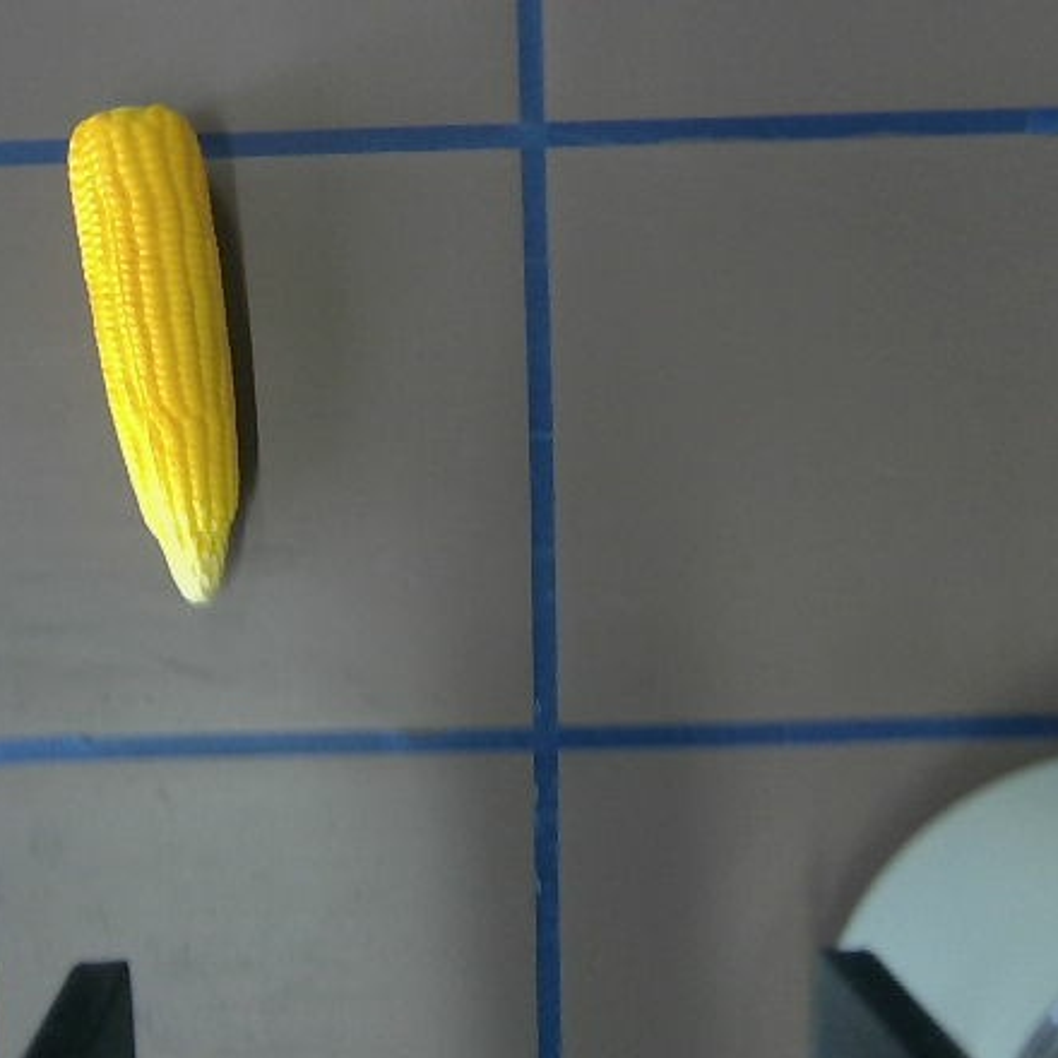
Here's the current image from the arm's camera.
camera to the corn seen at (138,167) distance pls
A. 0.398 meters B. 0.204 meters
A
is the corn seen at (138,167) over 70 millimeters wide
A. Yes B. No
B
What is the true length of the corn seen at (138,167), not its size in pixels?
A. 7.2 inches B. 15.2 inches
A
